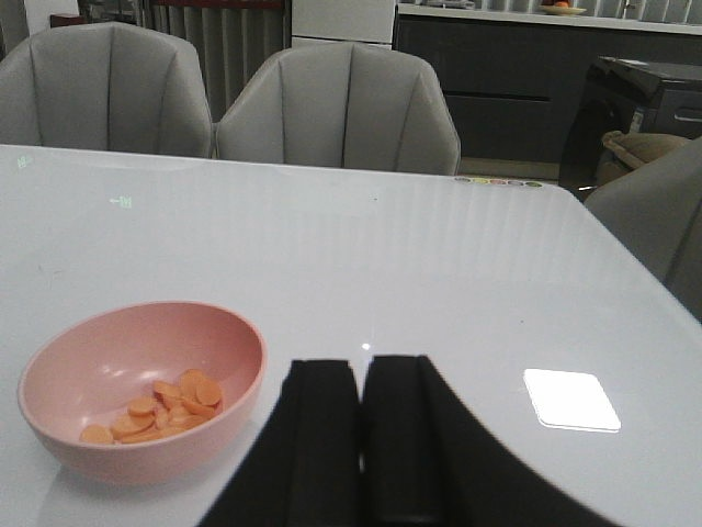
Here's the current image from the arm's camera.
estimated width of the bowl near (103, 362): 13.1cm
the bowl near (103, 362) depth from viewpoint: 35.4cm
